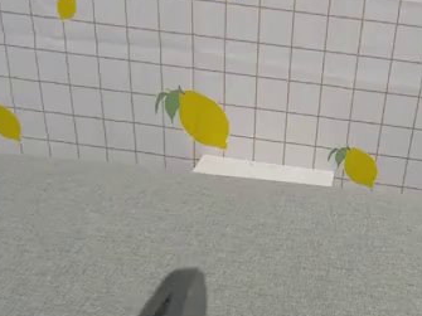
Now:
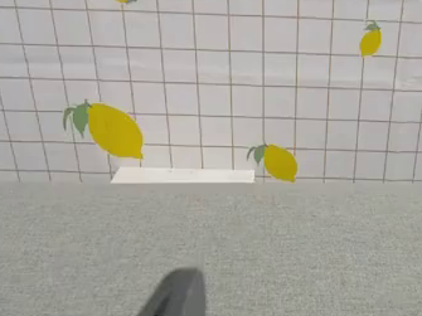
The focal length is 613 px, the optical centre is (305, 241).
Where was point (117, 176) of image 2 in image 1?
[200, 164]
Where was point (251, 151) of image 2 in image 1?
[333, 152]
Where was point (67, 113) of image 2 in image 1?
[160, 98]
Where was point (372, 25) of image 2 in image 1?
out of view
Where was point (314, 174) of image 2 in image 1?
[393, 182]
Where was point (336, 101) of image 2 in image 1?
out of view
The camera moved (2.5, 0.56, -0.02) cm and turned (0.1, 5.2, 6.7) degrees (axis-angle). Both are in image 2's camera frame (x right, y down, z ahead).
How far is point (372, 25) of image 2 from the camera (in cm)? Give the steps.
Match in image 1: out of view, so can't triangulate
Depth ~ 88.2 cm
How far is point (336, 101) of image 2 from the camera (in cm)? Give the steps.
Match in image 1: out of view, so can't triangulate
Depth ~ 93.9 cm
